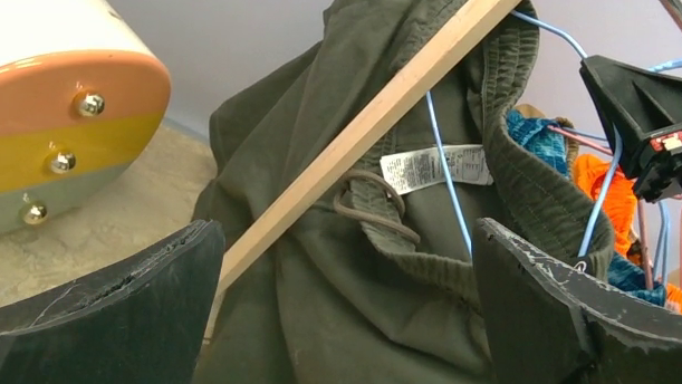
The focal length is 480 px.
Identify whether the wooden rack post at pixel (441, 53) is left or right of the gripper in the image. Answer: right
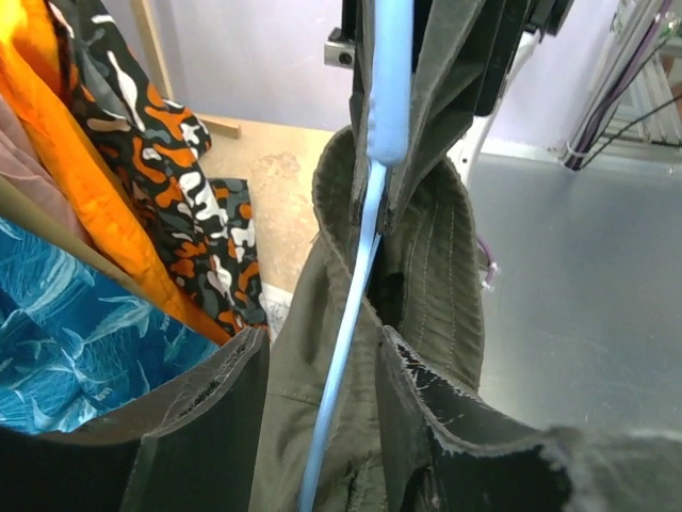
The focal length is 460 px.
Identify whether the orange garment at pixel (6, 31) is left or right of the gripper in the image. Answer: left
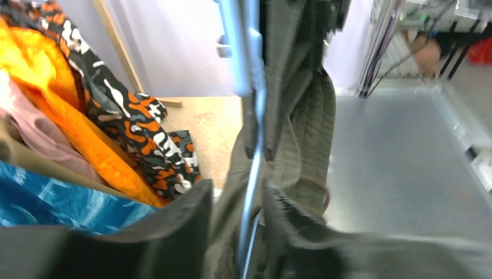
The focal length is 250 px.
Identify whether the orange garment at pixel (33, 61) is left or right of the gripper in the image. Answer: left
